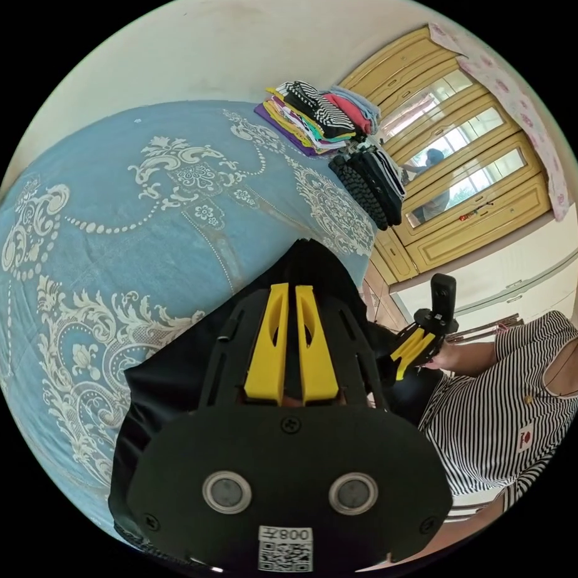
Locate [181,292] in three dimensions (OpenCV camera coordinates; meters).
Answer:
(-0.175, 0.005, 0.257)

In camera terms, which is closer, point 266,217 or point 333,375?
point 333,375

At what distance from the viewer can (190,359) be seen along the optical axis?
0.679ft

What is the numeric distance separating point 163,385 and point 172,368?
0.087 ft

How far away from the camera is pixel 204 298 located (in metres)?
0.276

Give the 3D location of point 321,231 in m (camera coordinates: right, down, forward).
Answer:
(0.097, -0.173, 0.512)

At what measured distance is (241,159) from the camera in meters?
0.440

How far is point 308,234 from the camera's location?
0.475m

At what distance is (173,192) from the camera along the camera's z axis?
296mm

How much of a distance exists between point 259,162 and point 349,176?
0.460 m

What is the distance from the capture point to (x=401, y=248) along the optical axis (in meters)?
1.551

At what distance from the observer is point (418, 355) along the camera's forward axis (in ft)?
0.734

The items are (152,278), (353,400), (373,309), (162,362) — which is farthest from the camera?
(373,309)

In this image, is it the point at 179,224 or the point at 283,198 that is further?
the point at 283,198

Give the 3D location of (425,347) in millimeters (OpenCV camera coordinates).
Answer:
(221, 94, 225)

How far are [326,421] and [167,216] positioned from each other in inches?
15.15

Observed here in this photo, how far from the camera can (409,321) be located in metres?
1.956

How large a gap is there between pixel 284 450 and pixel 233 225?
383 millimetres

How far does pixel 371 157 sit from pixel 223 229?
897 millimetres

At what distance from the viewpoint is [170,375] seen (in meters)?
0.180

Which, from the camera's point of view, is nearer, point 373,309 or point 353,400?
point 353,400

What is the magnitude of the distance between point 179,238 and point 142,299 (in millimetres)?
128

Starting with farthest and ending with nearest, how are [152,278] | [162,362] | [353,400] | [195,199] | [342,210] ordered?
[342,210] → [195,199] → [152,278] → [162,362] → [353,400]
